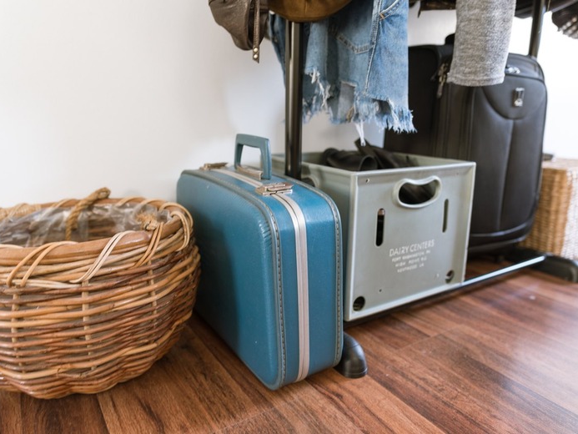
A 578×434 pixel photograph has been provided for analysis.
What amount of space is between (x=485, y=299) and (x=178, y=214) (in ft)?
2.82

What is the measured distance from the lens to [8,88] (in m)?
0.92

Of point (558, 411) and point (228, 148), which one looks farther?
point (228, 148)

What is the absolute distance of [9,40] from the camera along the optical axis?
90cm

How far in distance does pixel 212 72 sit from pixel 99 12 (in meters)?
0.28

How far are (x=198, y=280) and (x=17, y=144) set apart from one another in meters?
0.52

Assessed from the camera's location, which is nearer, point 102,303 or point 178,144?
point 102,303

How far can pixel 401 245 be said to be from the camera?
36.8 inches

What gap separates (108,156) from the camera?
41.2 inches

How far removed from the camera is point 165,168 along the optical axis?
1.11m

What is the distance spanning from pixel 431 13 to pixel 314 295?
1.22 metres

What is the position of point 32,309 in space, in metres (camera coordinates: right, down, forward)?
(-0.37, 0.13, 0.63)

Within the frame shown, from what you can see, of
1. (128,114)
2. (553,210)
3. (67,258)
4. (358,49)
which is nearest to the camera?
(67,258)

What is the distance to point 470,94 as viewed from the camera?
1.04 m

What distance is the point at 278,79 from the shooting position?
1.22 metres

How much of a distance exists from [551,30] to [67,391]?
7.00ft

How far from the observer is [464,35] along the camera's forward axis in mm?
805

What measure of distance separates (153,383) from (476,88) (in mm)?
981

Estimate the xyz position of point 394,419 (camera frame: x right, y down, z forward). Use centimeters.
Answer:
(18, 33, 70)

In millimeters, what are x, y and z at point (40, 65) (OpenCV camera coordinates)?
(-540, -329, 942)

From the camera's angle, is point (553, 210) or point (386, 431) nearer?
point (386, 431)

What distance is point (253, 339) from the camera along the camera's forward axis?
756 millimetres

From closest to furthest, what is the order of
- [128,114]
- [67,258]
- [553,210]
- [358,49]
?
[67,258] → [358,49] → [128,114] → [553,210]
